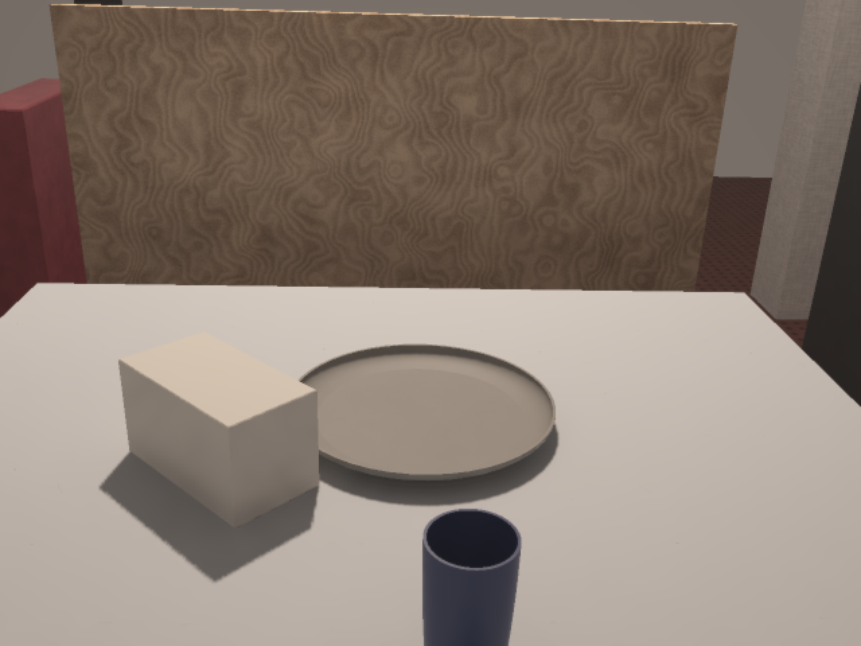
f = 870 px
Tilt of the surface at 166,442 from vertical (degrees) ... 0
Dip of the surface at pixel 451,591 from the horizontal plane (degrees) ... 89
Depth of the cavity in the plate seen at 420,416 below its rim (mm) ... 15
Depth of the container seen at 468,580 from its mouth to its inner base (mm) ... 84
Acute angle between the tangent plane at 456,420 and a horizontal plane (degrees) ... 0
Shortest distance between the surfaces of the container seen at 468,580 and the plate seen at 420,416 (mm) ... 143
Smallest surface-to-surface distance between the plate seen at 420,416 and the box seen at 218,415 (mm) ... 13
